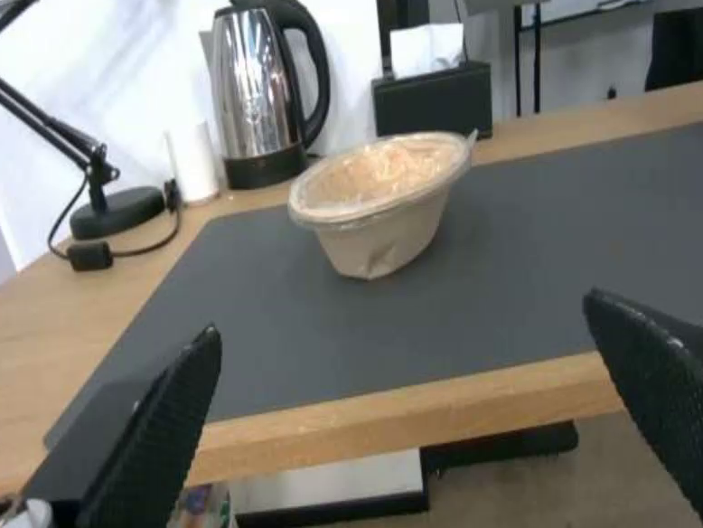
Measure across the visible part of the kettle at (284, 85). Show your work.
Actual size: about 19.9 cm
Edges: (212, 95), (328, 80)
Size in the image = sqrt((328 - 212)^2 + (95 - 80)^2) = 117 px
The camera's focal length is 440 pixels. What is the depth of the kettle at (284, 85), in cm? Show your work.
Depth = focal length * actual size / size in the image = 440 * 19.9 / 117 = 74.8 cm
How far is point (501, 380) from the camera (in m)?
0.241
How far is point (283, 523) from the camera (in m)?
1.240
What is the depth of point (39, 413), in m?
0.298
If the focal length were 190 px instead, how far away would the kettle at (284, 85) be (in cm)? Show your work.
Depth = focal length * actual size / size in the image = 190 * 19.9 / 117 = 32.3 cm
